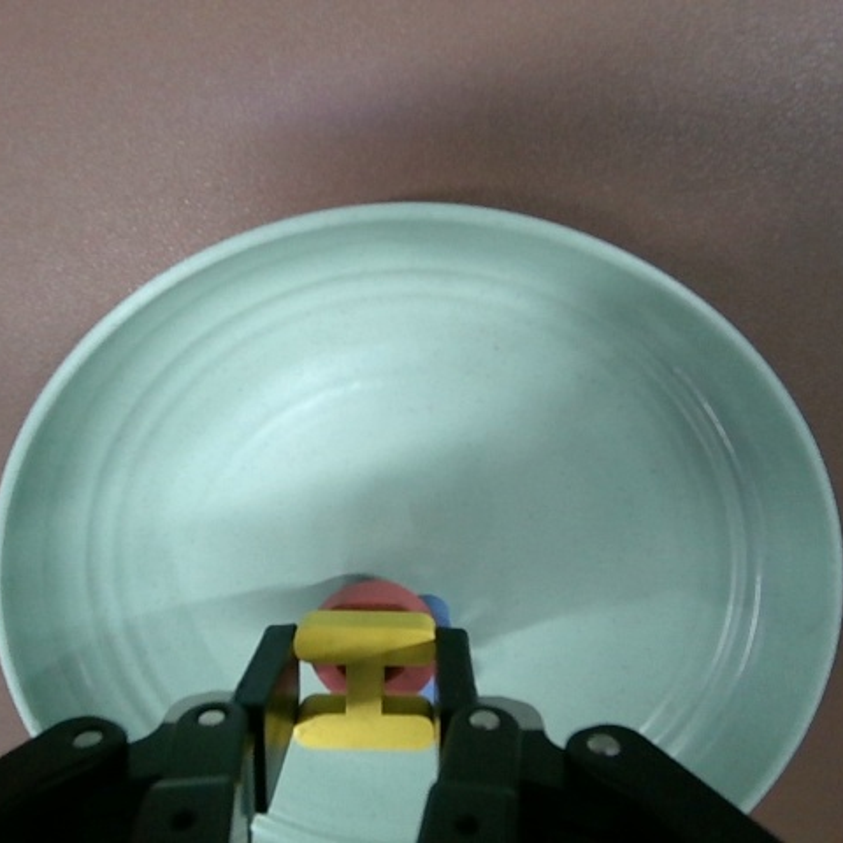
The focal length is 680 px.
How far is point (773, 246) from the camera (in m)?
0.158
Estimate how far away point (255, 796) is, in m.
0.124
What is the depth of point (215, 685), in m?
0.192
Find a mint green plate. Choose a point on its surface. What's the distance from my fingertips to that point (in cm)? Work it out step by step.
Where the fingertips would meet: at (365, 686), depth: about 16.4 cm
Mint green plate: at (459, 403), depth: about 16.8 cm
Ahead = object depth - fingertip depth = 16.8 - 16.4 = 0.4 cm
Right of the fingertips: about 2.3 cm
Down from the fingertips: about -6.9 cm
Total distance = sqrt(ahead^2 + right^2 + down^2) = sqrt(0.4^2 + 2.3^2 + (-6.9)^2) = 7.3 cm
